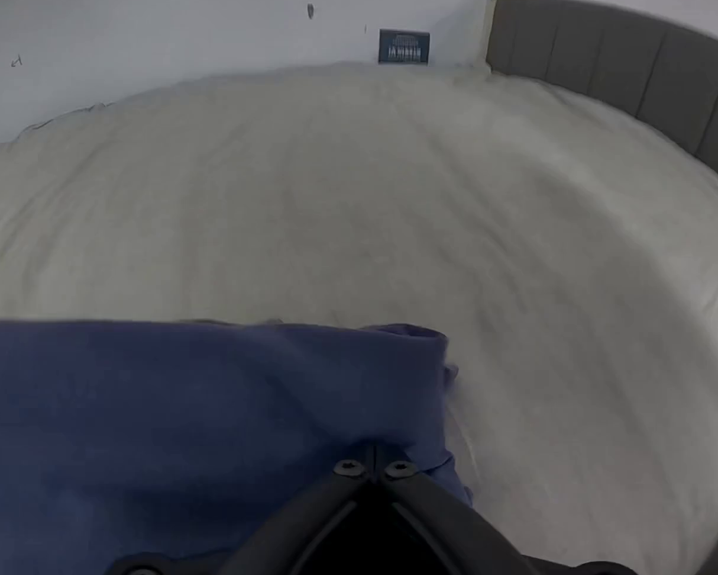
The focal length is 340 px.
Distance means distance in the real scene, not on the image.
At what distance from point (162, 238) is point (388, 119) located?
30.5 cm

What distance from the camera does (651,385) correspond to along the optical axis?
0.140m

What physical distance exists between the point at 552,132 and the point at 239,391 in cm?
50.8

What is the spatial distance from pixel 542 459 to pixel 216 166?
33.5 centimetres

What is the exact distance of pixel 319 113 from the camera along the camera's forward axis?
1.330 feet

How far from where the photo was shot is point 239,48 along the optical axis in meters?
0.793

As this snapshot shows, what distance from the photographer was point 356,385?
0.117 m

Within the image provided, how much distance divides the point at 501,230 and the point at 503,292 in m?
0.066

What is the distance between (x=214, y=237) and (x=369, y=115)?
11.17 inches

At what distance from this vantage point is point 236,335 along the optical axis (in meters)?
0.124

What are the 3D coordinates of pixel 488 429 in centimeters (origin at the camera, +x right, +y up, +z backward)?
(5.7, -6.3, -13.2)

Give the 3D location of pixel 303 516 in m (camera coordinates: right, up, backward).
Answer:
(-0.014, -0.053, -0.066)

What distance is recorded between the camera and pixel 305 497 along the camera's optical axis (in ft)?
0.243

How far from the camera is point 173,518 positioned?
0.095 meters

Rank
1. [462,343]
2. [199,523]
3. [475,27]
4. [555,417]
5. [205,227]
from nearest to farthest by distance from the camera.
[199,523]
[555,417]
[462,343]
[205,227]
[475,27]

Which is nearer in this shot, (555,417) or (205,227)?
(555,417)

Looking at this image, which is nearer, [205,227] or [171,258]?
[171,258]

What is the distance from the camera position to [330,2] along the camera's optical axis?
763mm

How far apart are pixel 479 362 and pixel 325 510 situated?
112mm

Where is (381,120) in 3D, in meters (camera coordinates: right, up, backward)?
(0.025, 0.206, -0.383)

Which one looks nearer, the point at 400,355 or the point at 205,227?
the point at 400,355

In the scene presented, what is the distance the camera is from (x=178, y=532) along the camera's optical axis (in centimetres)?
9.3

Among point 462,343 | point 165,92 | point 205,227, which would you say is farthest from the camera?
point 165,92
